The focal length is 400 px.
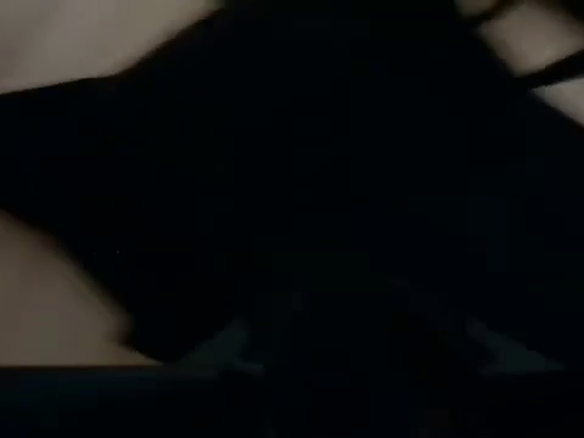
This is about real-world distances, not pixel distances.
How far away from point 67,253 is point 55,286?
1.4cm

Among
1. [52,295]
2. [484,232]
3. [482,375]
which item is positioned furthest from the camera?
[484,232]

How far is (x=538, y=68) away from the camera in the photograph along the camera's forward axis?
0.270 meters

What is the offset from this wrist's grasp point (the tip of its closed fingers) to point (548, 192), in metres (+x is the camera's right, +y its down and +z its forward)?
(0.147, -0.037, 0.132)

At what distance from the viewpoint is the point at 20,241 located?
161 mm

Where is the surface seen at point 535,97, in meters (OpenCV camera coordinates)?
(0.169, -0.084, 0.262)

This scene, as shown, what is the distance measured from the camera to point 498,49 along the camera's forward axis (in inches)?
10.34

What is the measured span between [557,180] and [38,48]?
0.300 metres

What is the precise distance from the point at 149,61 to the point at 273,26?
0.228ft

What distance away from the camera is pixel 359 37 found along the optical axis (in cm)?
23.0

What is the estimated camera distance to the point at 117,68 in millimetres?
190

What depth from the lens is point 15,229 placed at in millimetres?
161

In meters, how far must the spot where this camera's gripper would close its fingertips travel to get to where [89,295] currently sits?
0.112

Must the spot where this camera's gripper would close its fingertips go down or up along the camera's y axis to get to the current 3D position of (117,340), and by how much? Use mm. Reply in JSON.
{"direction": "down", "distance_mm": 28}

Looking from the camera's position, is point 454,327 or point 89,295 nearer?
point 454,327

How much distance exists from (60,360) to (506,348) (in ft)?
0.526

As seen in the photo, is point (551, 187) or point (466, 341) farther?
point (551, 187)

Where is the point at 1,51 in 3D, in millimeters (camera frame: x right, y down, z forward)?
(-127, -73, 180)

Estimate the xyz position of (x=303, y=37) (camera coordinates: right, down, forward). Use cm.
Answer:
(0.7, -10.1, 22.0)

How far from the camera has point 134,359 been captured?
0.527 ft

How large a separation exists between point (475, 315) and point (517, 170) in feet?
0.326

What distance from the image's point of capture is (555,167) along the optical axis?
0.817 ft

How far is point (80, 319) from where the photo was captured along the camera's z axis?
0.161 meters

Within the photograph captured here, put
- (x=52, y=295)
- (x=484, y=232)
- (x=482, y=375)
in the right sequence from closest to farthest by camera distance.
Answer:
(x=482, y=375)
(x=52, y=295)
(x=484, y=232)

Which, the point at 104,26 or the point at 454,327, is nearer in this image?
the point at 454,327

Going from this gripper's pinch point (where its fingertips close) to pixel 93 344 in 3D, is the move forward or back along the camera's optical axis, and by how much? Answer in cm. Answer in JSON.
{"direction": "forward", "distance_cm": 5.1}
